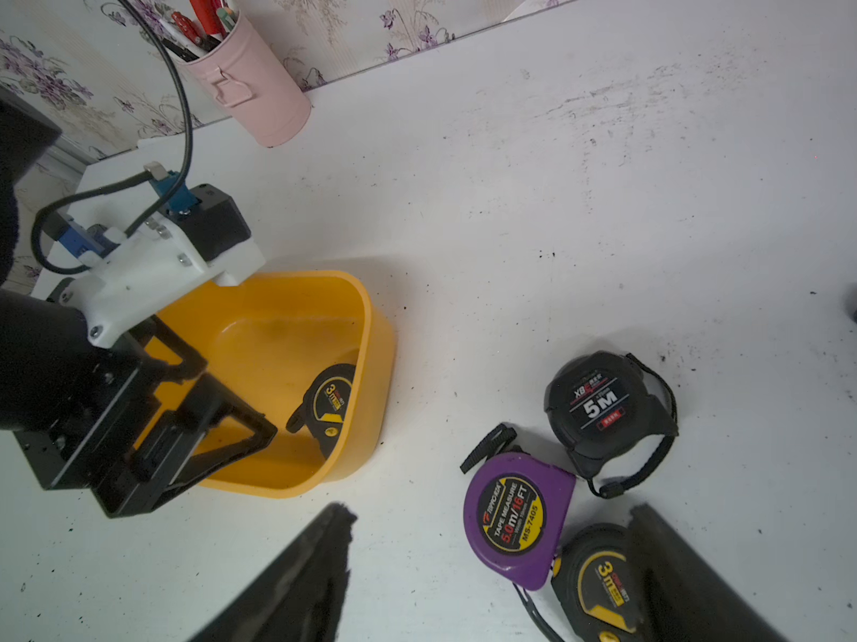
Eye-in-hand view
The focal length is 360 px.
Looking down the gripper's axis, the fingertips are behind the black tape measure at 603,411 by 0.12m.
The gap between the jaw tips and the purple tape measure at 518,493 is about 0.16m.
Relative to the jaws, the side-to-side position of the black tape measure at 603,411 is 0.08m to the right.
